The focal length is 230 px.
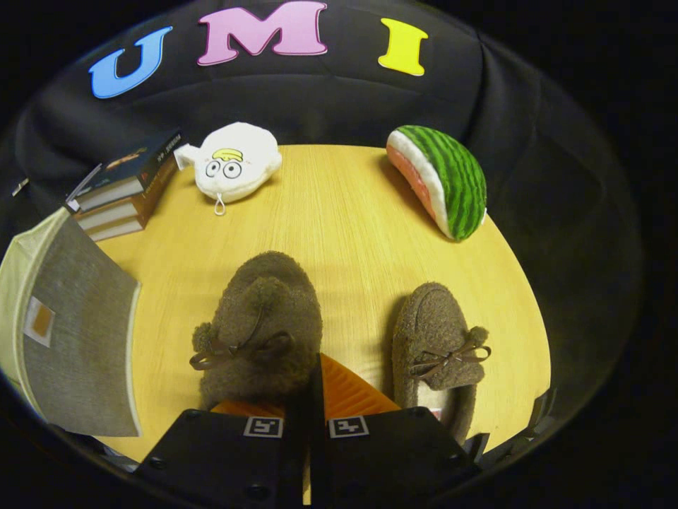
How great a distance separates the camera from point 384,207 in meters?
0.396

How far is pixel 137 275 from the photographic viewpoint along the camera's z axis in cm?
25.1

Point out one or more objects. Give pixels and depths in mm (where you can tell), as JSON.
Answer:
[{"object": "soft white plush toy", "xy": [235, 162], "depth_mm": 317}, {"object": "striped plush watermelon wedge", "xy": [440, 180], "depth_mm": 304}, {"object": "storage box", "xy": [76, 339]}, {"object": "fuzzy brown shoe", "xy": [263, 325], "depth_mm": 119}]

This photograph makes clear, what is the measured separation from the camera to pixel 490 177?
0.688m

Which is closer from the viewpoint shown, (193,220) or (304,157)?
(193,220)

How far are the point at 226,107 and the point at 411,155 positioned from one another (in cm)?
55.4

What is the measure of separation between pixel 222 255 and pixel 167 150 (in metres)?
0.322

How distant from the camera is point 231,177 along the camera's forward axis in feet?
1.049

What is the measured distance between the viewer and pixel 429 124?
26.19 inches

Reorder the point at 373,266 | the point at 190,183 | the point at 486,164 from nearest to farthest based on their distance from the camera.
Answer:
the point at 373,266
the point at 190,183
the point at 486,164

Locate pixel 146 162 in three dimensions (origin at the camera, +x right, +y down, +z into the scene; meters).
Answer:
(-0.315, -0.187, 0.260)

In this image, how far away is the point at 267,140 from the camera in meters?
0.369

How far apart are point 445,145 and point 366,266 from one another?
26.5 centimetres

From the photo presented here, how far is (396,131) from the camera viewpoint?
1.227 feet

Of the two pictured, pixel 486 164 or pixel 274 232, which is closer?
pixel 274 232

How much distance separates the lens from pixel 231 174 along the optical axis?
1.046ft

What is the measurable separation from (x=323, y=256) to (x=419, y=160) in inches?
9.14

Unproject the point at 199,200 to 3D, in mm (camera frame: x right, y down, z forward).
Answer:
(-259, -122, 371)
